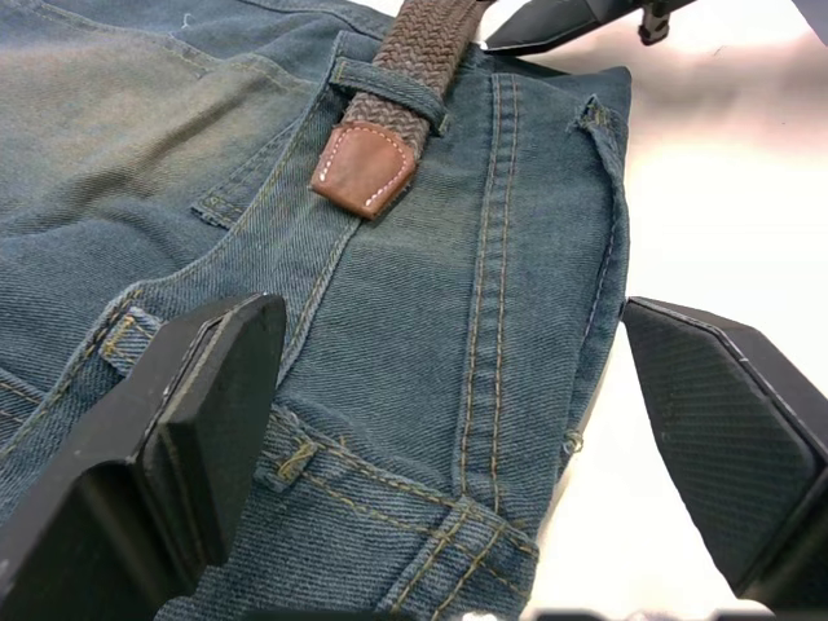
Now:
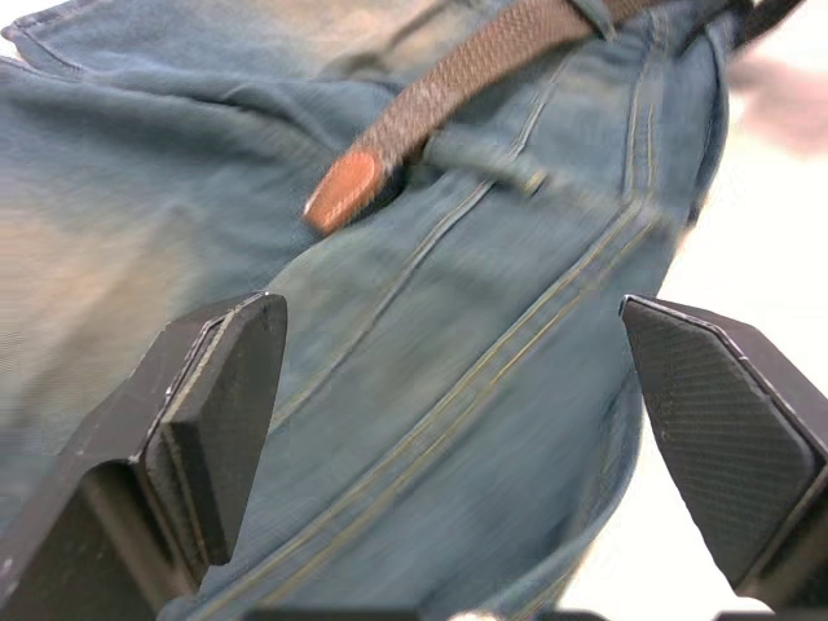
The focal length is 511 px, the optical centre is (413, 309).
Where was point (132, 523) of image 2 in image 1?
on the gripper
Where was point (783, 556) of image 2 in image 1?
on the gripper
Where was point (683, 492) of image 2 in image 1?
on the gripper
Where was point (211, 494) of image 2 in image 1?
on the gripper
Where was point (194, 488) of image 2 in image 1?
on the gripper
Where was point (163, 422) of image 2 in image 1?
on the gripper
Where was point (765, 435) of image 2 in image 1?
on the gripper
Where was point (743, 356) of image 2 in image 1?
on the gripper
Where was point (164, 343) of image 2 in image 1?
on the gripper
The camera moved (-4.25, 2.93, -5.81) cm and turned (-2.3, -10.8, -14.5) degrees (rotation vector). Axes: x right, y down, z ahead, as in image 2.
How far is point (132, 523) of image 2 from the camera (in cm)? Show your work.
In image 1: it moves with the camera, so can't triangulate
Estimated depth ≈ 6.1 cm
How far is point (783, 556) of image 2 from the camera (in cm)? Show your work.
In image 1: it moves with the camera, so can't triangulate
Estimated depth ≈ 6.5 cm
